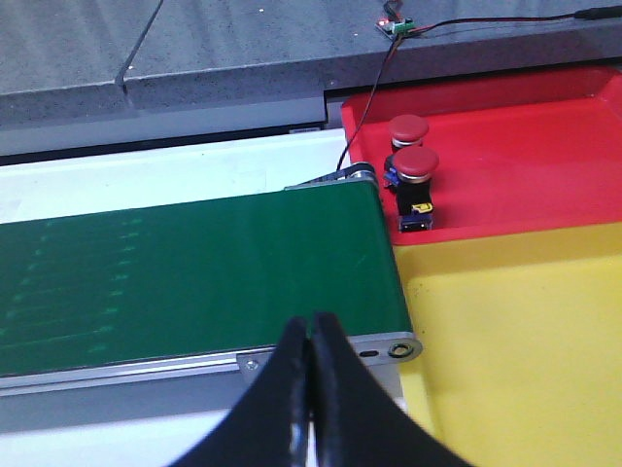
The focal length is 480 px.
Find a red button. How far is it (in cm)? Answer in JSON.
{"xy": [415, 161], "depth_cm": 40.0}
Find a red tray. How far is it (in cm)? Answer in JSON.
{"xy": [528, 143], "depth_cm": 52.6}
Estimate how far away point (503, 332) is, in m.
0.36
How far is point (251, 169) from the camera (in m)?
0.55
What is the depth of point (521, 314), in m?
0.37
